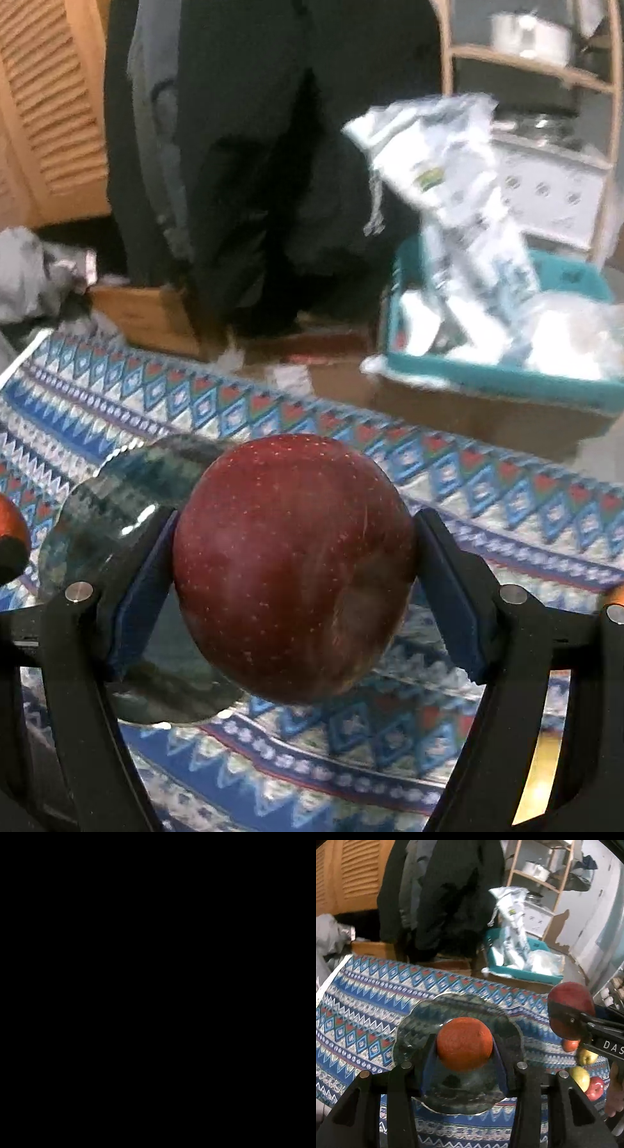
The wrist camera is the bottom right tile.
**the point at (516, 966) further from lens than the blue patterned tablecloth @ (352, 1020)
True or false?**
True.

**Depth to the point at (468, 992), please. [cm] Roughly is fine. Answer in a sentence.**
The point at (468, 992) has a depth from the camera of 37 centimeters.

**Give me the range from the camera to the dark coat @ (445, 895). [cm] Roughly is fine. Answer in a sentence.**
The dark coat @ (445, 895) appears at a camera distance of 39 centimeters.

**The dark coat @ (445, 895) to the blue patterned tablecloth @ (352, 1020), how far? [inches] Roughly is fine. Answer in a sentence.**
The vector from the dark coat @ (445, 895) to the blue patterned tablecloth @ (352, 1020) has a length of 18 inches.

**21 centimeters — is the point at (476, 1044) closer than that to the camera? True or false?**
True.

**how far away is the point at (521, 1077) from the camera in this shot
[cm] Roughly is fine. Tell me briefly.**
The point at (521, 1077) sits 7 centimeters from the camera.

